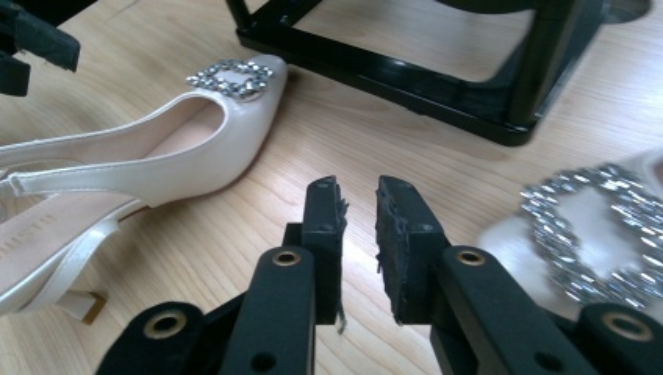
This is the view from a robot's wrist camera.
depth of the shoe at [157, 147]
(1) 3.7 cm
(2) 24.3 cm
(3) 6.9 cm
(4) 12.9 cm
2
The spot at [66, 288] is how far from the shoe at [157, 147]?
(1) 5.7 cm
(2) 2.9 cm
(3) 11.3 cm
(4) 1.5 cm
3
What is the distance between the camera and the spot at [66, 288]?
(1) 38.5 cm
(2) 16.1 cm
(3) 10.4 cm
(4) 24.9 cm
2
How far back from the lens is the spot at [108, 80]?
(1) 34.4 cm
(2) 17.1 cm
1
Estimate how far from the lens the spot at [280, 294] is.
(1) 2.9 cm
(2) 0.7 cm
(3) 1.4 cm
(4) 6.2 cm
4
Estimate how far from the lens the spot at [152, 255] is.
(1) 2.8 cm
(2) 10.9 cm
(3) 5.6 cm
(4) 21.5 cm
4
